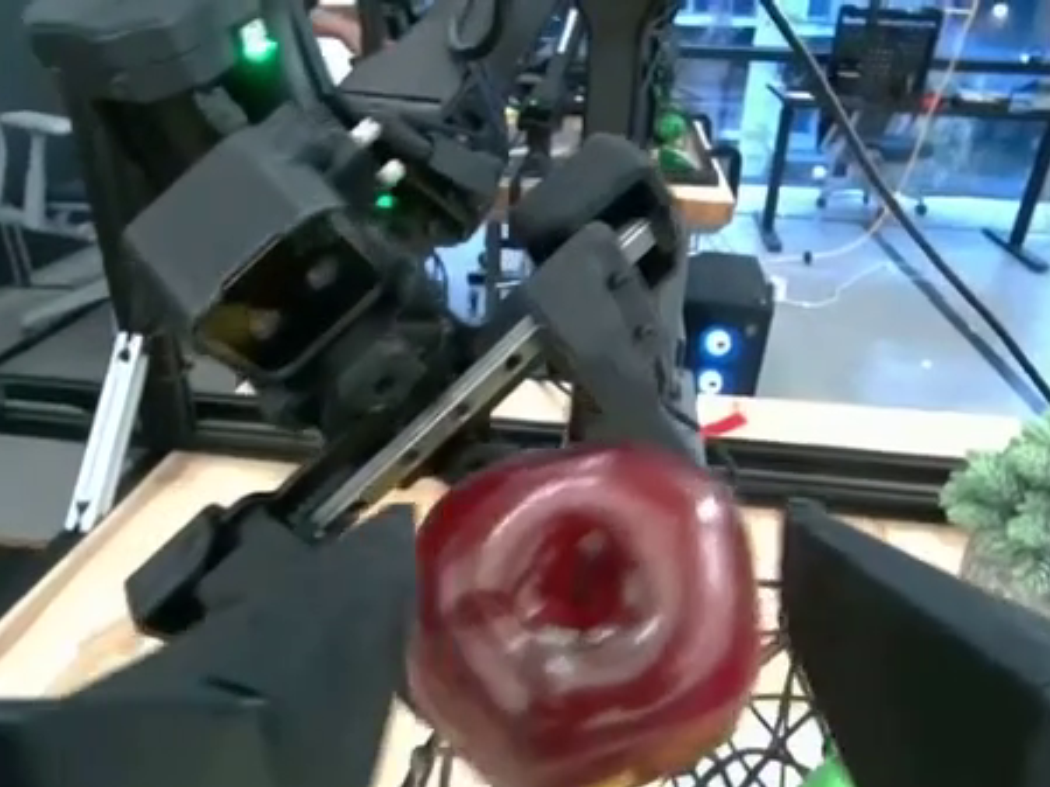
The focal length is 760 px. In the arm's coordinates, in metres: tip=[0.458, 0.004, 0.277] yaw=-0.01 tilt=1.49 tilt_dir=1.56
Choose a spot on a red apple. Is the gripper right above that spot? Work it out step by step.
Red apple: at (584, 643)
Going straight down, the gripper lands at: (591, 751)
Error right in the image ≈ -0.002 m
Error up in the image ≈ 0.013 m
Image right, in the arm's axes = (cos(yaw), sin(yaw)) = (cos(-0.01), sin(-0.01)) = (1.000, -0.010)
Image up, in the arm's axes = (-sin(yaw), cos(yaw)) = (0.010, 1.000)
Move = error right * image right + error up * image up = -0.002 * (1.000, -0.010) + 0.013 * (0.010, 1.000) = (-0.002, 0.013) m
New position = tip + move = (0.458, 0.004) + (-0.002, 0.013) = (0.456, 0.017) m
Distance to move = sqrt((-0.002)^2 + 0.013^2) = 0.013 m
Lined up (within 0.02 m)? 0.013 < 0.02, so yes
